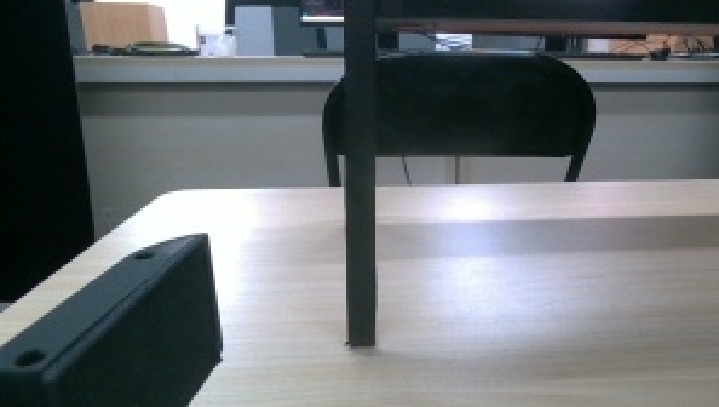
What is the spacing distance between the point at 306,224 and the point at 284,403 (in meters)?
0.263

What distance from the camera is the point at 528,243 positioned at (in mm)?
417

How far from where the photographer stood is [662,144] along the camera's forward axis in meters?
1.540

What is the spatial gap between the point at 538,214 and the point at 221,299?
0.982 feet

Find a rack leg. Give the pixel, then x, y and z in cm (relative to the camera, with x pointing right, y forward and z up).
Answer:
(359, 168), at (0.1, 25.2, 1.7)

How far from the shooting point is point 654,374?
24.1 centimetres

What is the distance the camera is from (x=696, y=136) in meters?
1.532

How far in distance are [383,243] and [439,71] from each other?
399 millimetres

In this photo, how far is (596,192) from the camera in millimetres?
561

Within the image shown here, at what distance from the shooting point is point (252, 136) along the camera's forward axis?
155.3 cm

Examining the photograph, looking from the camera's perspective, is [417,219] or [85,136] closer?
[417,219]

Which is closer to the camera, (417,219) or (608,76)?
(417,219)

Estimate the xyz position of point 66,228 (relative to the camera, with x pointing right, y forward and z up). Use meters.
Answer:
(-0.627, 1.207, -0.056)

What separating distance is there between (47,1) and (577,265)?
1.205 m

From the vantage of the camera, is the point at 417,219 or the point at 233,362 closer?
the point at 233,362

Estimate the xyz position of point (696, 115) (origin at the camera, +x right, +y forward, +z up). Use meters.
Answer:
(1.033, 1.515, 0.274)

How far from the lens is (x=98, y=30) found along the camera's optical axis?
11.879 ft

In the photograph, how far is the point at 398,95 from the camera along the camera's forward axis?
0.767m
